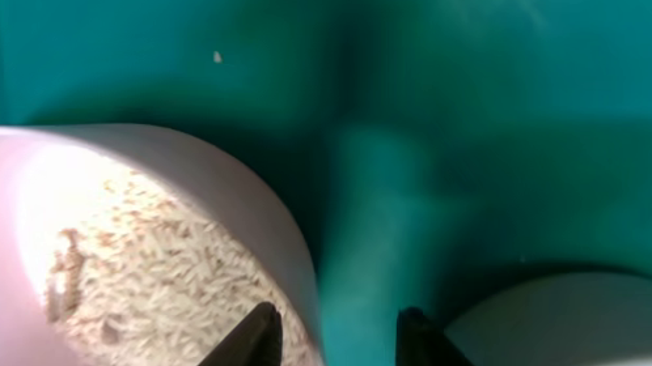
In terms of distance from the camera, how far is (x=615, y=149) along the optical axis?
0.11 m

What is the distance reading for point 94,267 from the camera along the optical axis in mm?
130

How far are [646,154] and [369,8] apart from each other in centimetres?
8.3

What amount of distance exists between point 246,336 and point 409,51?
3.08 inches

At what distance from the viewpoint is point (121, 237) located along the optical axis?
126 millimetres

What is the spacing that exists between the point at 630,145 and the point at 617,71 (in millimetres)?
21

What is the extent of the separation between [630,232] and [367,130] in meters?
0.08

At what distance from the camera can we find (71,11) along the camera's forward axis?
0.387 ft

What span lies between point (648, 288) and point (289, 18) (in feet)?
0.39

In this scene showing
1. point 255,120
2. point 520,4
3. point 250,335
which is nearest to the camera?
point 250,335

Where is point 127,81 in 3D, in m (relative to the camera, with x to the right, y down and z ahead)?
(-0.057, -0.029, 0.123)

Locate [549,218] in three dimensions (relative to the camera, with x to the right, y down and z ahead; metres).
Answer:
(0.064, 0.010, 0.120)

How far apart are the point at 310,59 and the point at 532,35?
0.06 meters

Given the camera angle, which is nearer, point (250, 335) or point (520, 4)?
point (250, 335)

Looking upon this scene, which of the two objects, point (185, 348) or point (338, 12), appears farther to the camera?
point (185, 348)

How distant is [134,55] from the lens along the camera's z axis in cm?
12.0

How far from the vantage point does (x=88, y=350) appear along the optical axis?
0.449 feet

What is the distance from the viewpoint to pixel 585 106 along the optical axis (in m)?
0.11

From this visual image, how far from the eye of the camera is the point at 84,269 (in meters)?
0.13

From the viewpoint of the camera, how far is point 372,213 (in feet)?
0.42

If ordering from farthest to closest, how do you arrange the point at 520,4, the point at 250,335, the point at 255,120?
the point at 255,120
the point at 520,4
the point at 250,335

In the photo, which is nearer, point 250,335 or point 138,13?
point 250,335

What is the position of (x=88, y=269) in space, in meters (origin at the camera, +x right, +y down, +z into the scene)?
(-0.072, 0.026, 0.130)
